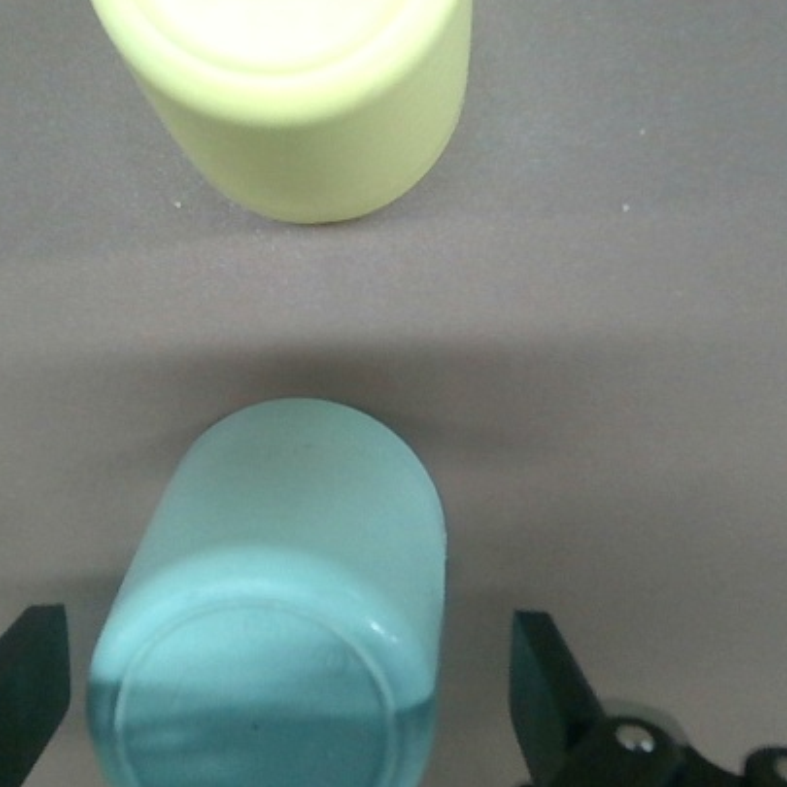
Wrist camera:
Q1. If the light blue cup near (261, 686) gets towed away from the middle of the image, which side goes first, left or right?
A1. left

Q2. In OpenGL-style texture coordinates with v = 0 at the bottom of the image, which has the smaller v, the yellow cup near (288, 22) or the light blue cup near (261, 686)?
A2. the light blue cup

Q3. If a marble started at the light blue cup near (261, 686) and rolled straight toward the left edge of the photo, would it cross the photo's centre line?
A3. no

